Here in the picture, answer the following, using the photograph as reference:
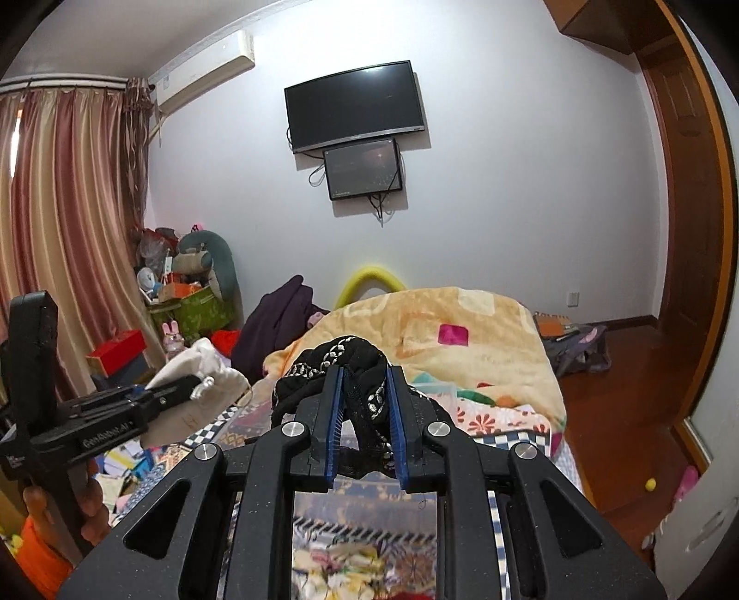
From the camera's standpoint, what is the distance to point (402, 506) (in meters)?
0.234

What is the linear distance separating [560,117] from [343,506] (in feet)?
6.285

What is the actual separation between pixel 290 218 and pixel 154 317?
110.2 centimetres

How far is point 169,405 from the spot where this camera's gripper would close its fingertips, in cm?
14.4

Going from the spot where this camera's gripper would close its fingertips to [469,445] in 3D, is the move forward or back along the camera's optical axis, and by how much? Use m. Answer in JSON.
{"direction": "back", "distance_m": 0.061}

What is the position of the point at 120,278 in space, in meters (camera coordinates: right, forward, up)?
(-1.543, 1.347, 0.178)

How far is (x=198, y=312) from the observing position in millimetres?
1521

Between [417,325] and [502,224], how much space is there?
0.998 metres

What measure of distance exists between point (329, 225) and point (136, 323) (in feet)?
4.611

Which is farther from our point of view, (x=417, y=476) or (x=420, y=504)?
(x=420, y=504)

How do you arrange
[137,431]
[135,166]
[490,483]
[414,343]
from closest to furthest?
[490,483] → [137,431] → [414,343] → [135,166]

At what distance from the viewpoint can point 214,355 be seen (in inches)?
7.84

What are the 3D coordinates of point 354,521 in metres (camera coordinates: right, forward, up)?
(-0.006, 0.225, -0.214)

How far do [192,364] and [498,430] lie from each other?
1.119ft

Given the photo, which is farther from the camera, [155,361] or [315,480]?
[155,361]

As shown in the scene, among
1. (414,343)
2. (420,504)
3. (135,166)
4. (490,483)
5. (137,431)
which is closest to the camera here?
(490,483)

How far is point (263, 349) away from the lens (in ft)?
2.931

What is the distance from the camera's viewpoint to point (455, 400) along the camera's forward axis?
28.4 cm

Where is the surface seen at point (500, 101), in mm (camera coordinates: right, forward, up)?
(766, 1125, 1120)

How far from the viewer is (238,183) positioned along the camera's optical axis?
1.589 m

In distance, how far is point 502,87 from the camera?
1.085m

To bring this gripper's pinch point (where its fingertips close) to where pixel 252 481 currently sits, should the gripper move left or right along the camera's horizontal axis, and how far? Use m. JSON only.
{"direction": "left", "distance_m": 0.027}

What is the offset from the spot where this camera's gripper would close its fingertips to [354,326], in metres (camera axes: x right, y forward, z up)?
(-0.022, 0.742, -0.026)

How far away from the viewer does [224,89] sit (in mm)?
1351

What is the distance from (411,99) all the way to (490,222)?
78.7 cm

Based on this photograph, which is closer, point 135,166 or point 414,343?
point 414,343

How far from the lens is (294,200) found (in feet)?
5.159
